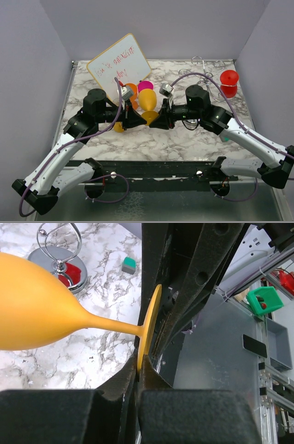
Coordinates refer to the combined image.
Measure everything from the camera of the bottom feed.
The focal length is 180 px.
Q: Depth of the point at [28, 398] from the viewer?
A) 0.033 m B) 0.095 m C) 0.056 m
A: A) 0.033 m
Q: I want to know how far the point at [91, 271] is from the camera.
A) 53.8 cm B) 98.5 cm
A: A) 53.8 cm
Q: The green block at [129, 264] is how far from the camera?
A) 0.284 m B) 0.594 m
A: B) 0.594 m
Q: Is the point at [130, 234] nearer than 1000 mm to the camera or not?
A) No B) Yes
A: B) Yes
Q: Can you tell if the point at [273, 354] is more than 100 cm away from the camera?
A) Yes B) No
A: A) Yes
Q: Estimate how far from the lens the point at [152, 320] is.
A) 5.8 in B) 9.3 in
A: A) 5.8 in
